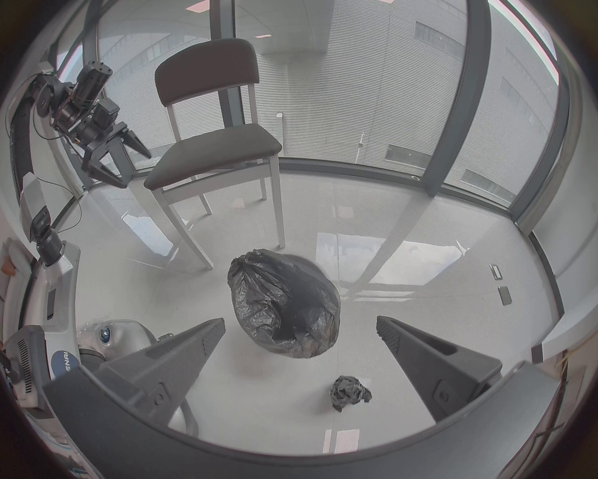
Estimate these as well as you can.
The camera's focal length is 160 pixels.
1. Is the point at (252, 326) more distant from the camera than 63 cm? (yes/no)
No.
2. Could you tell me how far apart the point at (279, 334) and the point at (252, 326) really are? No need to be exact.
6 cm.
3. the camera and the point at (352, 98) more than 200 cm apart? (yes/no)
No.
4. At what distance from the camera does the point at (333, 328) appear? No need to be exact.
33 cm.
